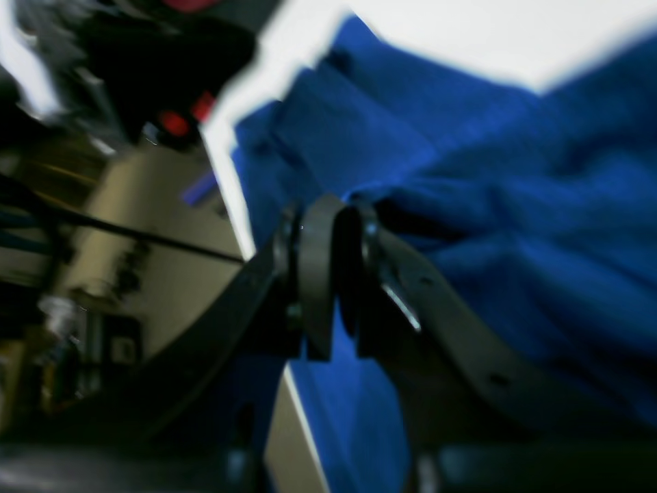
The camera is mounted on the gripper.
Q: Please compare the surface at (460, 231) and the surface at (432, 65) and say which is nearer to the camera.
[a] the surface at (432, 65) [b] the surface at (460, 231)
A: b
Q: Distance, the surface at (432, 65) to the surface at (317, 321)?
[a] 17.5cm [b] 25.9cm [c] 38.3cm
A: a
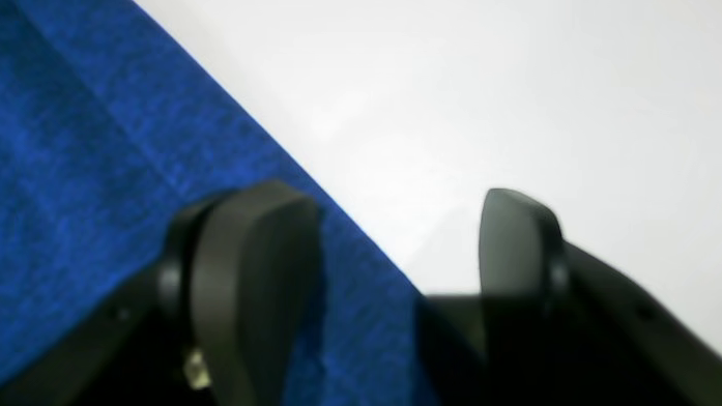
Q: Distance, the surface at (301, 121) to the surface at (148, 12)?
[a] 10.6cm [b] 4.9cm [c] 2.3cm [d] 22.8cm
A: b
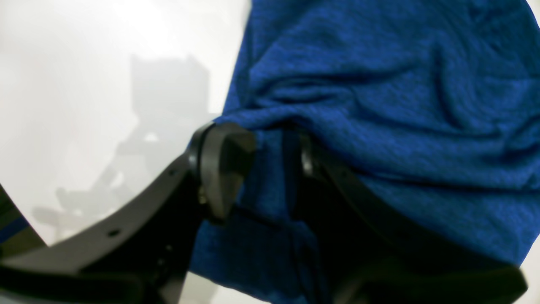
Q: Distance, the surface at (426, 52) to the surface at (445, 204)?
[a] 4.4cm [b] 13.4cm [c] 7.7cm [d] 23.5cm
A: c
